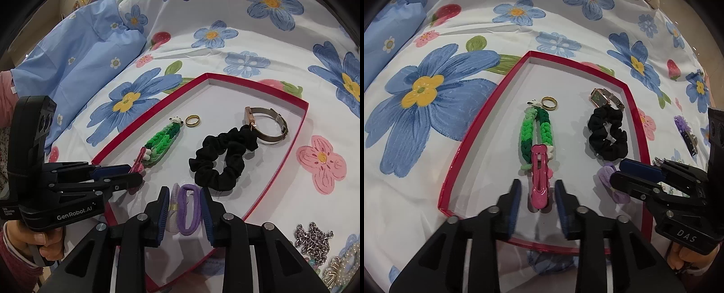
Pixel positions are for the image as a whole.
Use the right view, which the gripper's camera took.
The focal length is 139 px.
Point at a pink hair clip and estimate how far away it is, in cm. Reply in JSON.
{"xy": [540, 178], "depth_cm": 12.2}
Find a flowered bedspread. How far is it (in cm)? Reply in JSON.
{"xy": [431, 95], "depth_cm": 15.1}
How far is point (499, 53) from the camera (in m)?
0.213
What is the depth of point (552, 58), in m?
0.228
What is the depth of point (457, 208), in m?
0.106
